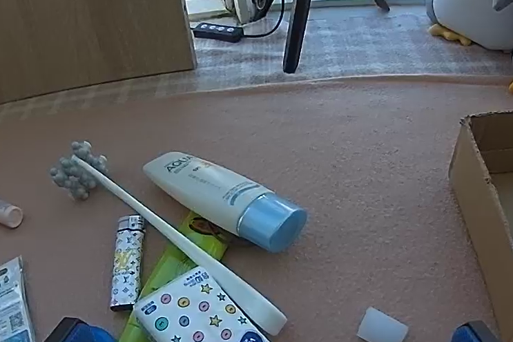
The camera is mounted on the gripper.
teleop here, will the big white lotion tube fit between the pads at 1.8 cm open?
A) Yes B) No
B
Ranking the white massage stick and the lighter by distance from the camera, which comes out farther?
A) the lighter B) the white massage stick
A
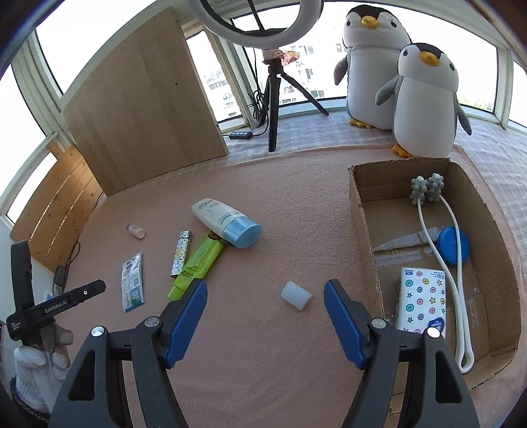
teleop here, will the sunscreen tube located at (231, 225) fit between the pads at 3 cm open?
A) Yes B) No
B
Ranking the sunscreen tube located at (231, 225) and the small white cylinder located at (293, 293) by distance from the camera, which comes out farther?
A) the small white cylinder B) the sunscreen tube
B
